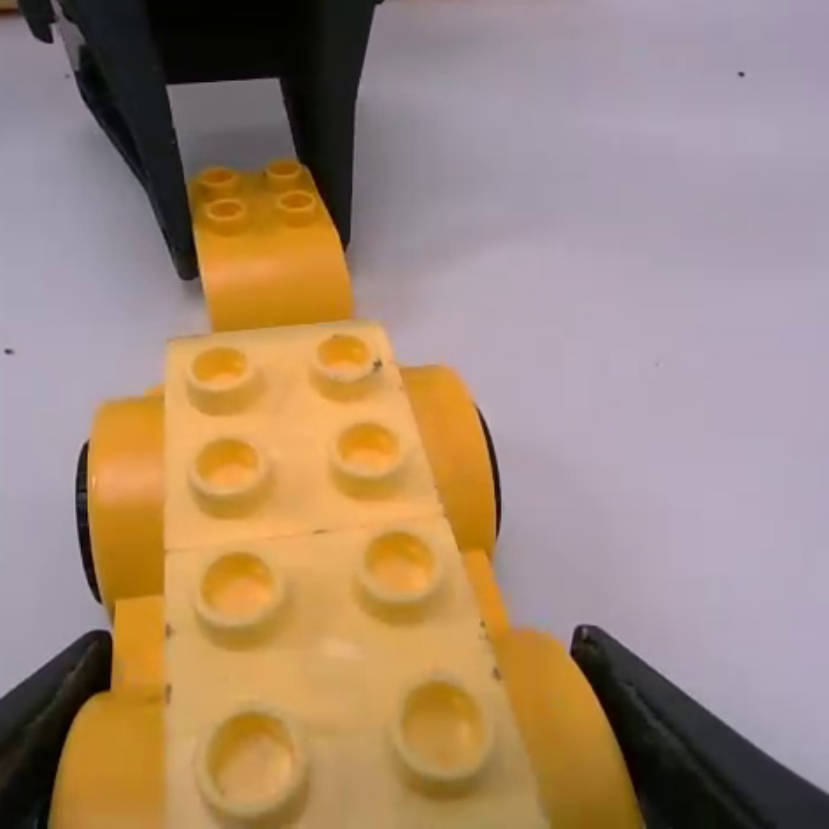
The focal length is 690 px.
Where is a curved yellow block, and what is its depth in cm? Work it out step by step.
Position in the image: (127, 433)
Endpoints: (126, 400), (126, 596)
Size in pixels = 596 - 400 = 196 px
Real size ≈ 2.8 cm
Distance from the camera = focal length · real size / size in pixels = 690 · 2.8 / 196 = 9.9 cm
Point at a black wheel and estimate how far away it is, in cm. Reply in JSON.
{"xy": [81, 468], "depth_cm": 10.0}
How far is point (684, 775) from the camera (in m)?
0.063
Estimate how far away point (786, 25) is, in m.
0.309
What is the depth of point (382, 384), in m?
0.092
